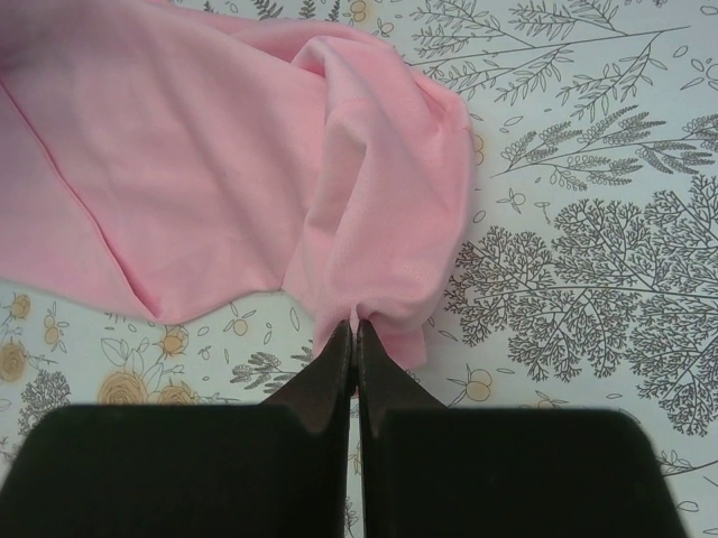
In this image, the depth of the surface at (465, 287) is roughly 213mm.
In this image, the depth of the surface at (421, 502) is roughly 30mm.
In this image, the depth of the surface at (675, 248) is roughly 186mm.
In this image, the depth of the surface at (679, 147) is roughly 190mm.
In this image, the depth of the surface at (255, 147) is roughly 242mm.
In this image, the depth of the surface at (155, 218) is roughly 277mm.
